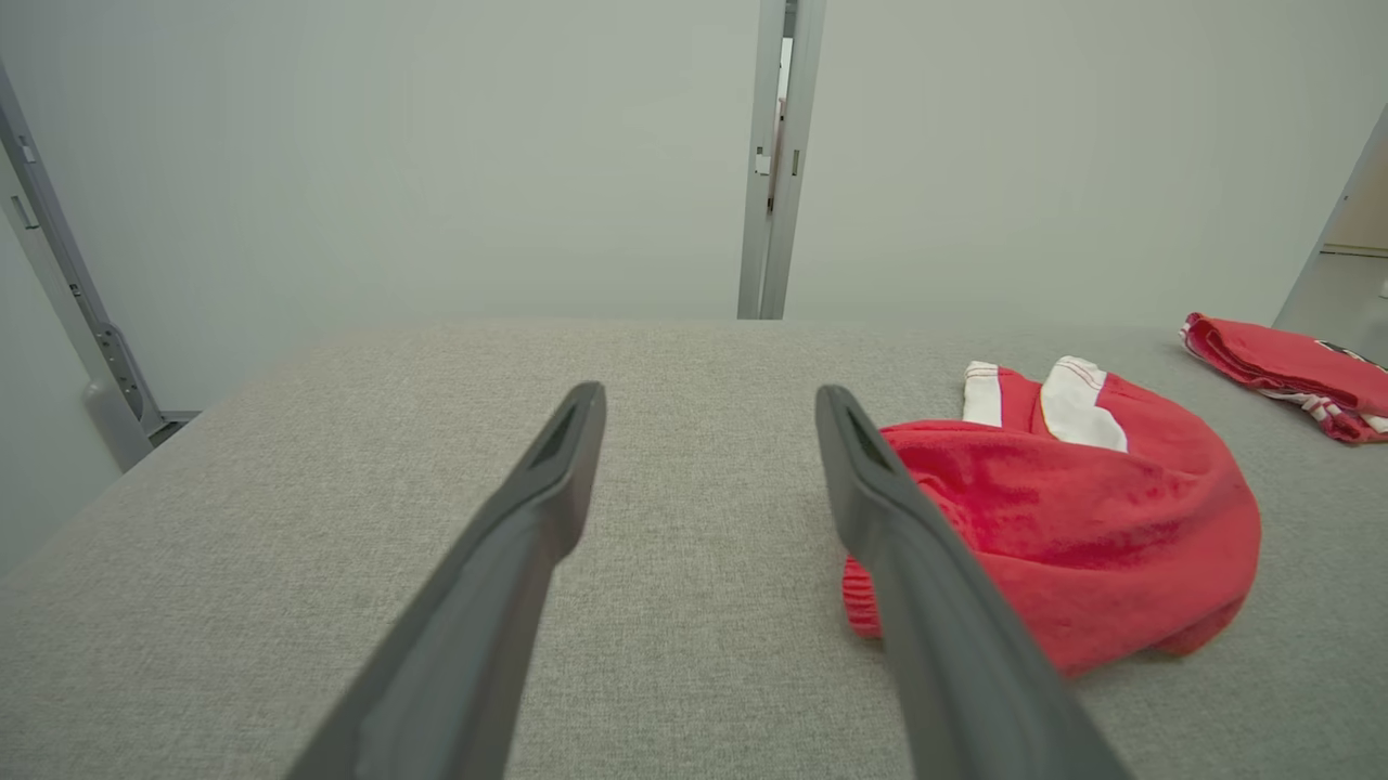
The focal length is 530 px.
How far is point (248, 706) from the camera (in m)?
0.20
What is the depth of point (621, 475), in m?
0.31
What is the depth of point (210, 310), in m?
0.81
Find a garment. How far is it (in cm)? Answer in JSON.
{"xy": [1083, 532], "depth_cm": 20.9}
